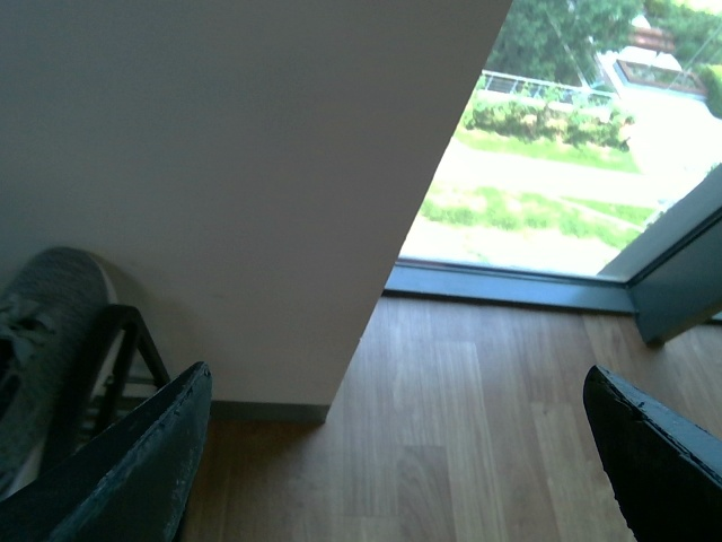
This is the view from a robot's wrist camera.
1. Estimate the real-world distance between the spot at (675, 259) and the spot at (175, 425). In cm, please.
123.4cm
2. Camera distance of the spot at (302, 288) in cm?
47.6cm
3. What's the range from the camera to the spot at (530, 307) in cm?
111.4cm
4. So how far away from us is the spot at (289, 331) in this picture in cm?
55.0cm
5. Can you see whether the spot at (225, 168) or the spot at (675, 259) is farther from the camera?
the spot at (675, 259)
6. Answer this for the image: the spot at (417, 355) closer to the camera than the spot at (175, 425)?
no
